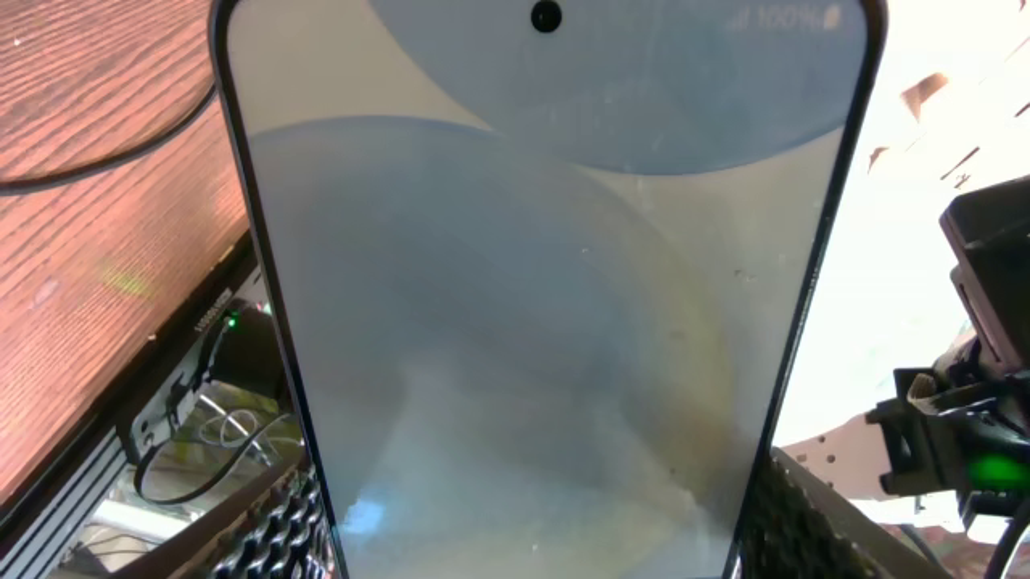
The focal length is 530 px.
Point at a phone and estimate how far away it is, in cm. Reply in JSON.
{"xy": [541, 169], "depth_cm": 6.7}
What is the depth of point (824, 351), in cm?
111.8
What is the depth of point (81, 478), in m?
0.311
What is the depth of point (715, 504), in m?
0.088
